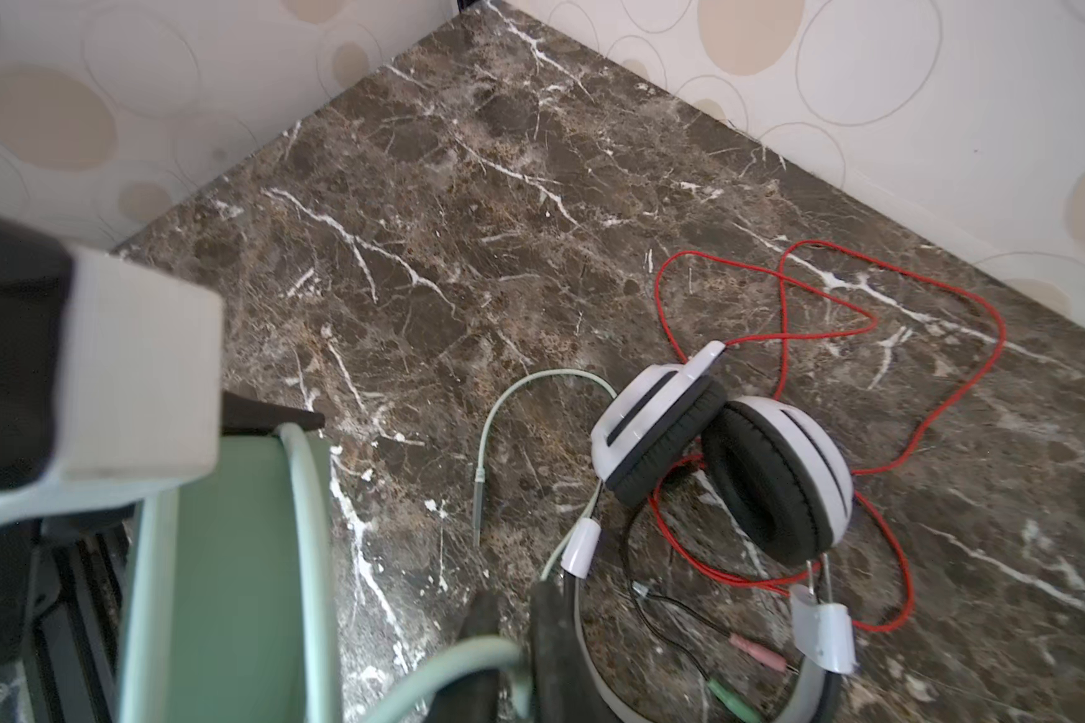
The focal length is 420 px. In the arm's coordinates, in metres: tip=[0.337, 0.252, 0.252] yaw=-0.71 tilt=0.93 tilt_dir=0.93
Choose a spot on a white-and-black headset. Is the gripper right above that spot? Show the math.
White-and-black headset: at (775, 464)
Spot straight below the gripper: (545, 591)
Error right in the picture ≈ 0.135 m
Error up in the picture ≈ 0.059 m
Picture right, in the arm's axes = (cos(yaw), sin(yaw)) = (cos(-0.71), sin(-0.71)) = (0.758, -0.652)
Picture up, in the arm's axes = (-sin(yaw), cos(yaw)) = (0.652, 0.758)
Move = error right · picture right + error up · picture up = 0.135 · (0.758, -0.652) + 0.059 · (0.652, 0.758) = (0.141, -0.043) m
New position = tip + move = (0.337, 0.252) + (0.141, -0.043) = (0.478, 0.209) m
Length of the move = √(0.141² + (-0.043)²) = 0.147 m
Lined up (within 0.02 m)? 0.147 ≥ 0.02, so no
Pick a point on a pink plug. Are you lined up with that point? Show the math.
Pink plug: at (750, 648)
Spot straight below the gripper: (545, 591)
Error right in the picture ≈ 0.136 m
Error up in the picture ≈ -0.034 m
Picture right, in the arm's axes = (cos(yaw), sin(yaw)) = (cos(-0.71), sin(-0.71)) = (0.758, -0.652)
Picture up, in the arm's axes = (-sin(yaw), cos(yaw)) = (0.652, 0.758)
Move = error right · picture right + error up · picture up = 0.136 · (0.758, -0.652) + (-0.034) · (0.652, 0.758) = (0.081, -0.114) m
New position = tip + move = (0.337, 0.252) + (0.081, -0.114) = (0.418, 0.138) m
Length of the move = √(0.081² + (-0.114)²) = 0.140 m
Lined up (within 0.02 m)? 0.140 ≥ 0.02, so no
